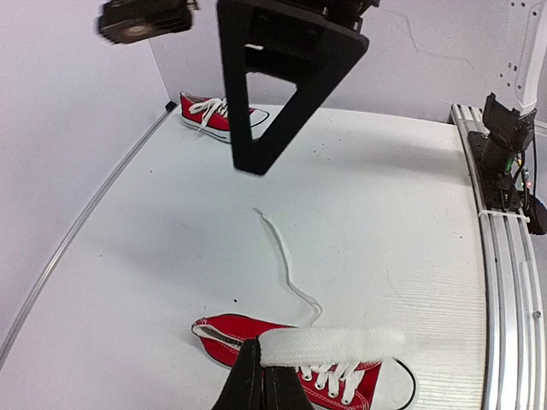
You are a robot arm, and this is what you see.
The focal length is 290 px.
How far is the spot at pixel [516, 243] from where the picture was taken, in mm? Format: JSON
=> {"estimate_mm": 325}
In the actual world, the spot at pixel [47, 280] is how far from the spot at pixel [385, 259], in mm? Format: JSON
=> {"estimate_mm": 589}
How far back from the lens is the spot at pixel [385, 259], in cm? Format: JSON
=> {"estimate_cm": 37.1}
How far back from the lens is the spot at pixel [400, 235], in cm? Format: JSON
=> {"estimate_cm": 39.1}
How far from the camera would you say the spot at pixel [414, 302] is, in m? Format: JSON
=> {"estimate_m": 0.323}
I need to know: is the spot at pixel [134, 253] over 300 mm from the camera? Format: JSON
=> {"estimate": true}
